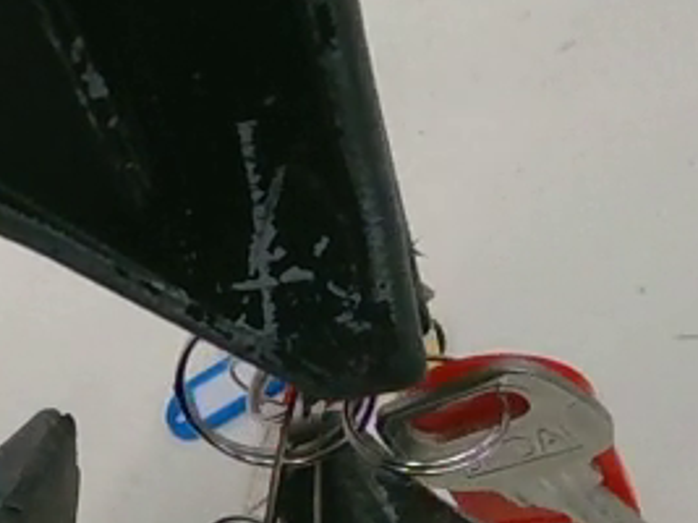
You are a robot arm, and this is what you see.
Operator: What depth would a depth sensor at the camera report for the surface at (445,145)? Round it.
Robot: 36cm
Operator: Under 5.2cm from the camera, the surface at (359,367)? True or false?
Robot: false
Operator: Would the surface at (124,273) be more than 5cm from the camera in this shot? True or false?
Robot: true
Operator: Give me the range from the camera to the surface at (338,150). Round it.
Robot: 9cm
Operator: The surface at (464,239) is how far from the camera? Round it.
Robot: 33cm
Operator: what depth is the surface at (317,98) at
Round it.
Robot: 9cm
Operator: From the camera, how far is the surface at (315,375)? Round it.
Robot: 11cm
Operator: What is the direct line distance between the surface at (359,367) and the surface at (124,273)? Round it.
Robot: 3cm
